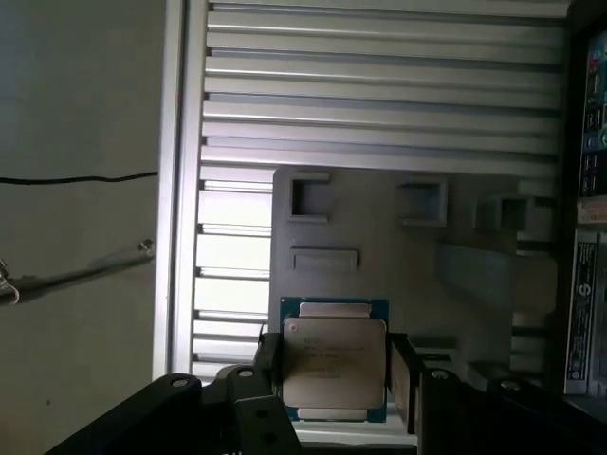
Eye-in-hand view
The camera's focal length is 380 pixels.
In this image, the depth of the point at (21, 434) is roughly 48.9 in.
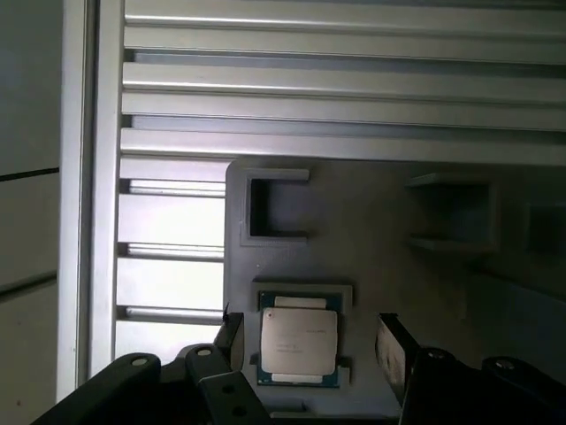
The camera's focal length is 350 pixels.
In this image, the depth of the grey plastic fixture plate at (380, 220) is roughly 8.2 in.
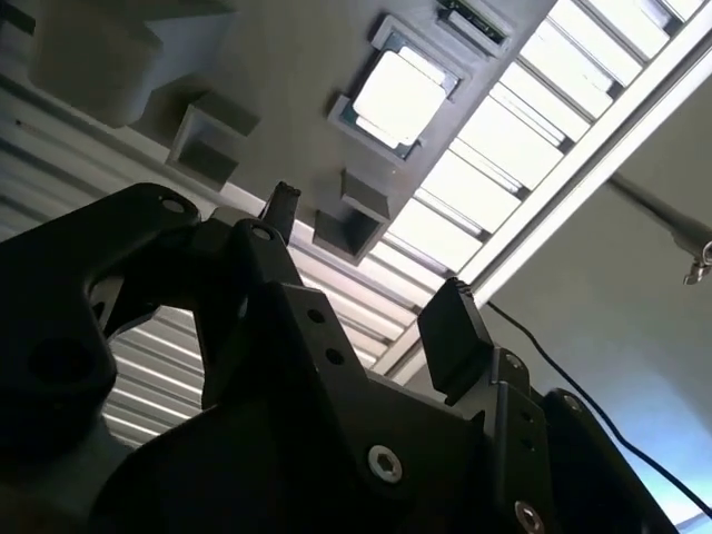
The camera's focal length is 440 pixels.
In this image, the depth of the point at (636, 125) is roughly 10.8 in.
